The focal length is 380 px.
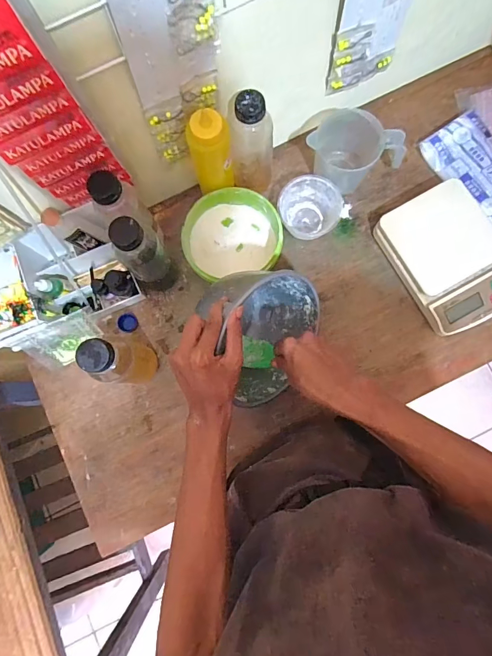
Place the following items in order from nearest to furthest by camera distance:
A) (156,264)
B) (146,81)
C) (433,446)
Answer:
(433,446) < (146,81) < (156,264)

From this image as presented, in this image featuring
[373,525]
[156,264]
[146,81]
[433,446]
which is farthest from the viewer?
[156,264]

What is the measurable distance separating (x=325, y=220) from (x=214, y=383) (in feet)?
1.206

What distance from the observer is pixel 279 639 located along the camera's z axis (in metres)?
0.272

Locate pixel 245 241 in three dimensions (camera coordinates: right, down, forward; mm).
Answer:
(-1, -147, 655)

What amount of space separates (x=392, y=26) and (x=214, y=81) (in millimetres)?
259

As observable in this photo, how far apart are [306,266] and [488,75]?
1.544ft

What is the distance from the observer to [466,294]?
1.966 feet

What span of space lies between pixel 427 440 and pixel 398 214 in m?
0.372

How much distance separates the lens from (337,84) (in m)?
0.589

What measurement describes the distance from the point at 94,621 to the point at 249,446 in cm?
104.3

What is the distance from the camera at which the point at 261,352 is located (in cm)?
60.8

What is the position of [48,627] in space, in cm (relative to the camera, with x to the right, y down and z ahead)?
(-26.8, 40.7, 52.1)

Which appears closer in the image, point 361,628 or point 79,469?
point 361,628

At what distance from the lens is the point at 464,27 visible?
24.30 inches

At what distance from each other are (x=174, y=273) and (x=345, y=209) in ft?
1.027

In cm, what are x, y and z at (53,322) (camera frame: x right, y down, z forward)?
(-28.5, -0.9, 56.8)

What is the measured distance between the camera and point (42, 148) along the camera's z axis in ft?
1.371

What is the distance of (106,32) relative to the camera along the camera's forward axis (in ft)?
1.235

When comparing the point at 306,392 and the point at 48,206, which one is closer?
the point at 306,392

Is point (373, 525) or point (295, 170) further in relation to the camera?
point (295, 170)

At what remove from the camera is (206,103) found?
0.501 meters

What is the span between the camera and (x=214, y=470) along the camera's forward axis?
0.424 meters
